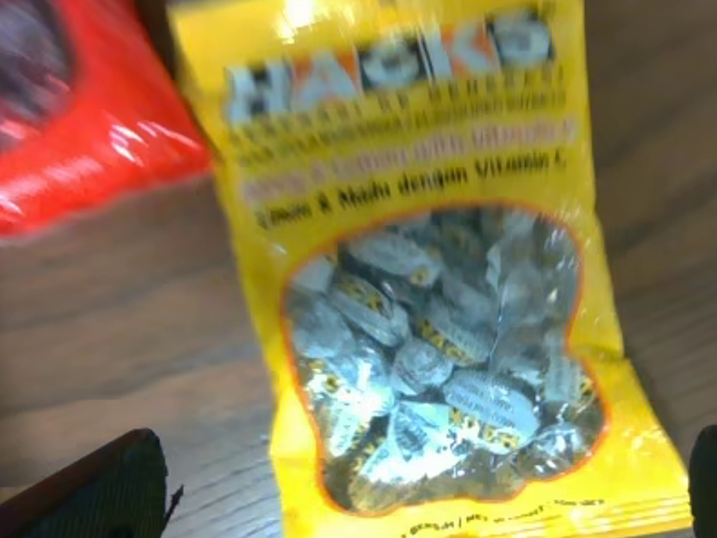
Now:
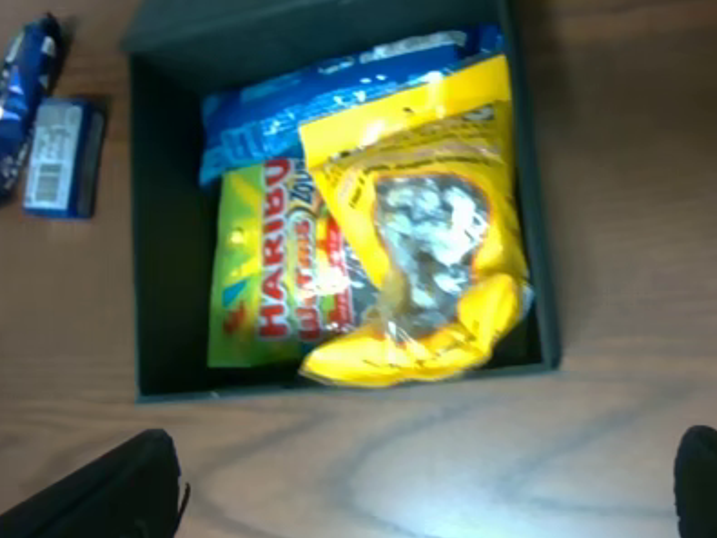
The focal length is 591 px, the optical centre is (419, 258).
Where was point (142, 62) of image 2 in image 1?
out of view
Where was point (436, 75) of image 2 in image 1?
out of view
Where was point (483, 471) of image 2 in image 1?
out of view
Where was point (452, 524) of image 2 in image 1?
out of view
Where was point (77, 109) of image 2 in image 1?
out of view
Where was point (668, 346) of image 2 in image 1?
out of view
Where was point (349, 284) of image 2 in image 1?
out of view
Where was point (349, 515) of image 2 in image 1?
out of view
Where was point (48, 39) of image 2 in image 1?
out of view
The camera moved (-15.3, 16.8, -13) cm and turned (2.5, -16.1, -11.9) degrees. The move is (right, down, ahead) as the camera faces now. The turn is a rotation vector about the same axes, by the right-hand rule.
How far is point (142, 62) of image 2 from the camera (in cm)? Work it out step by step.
In image 1: out of view, so can't triangulate
Depth by eye ≈ 31.0 cm
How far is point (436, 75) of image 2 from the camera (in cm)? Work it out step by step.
In image 1: out of view, so can't triangulate
Depth by eye ≈ 28.9 cm
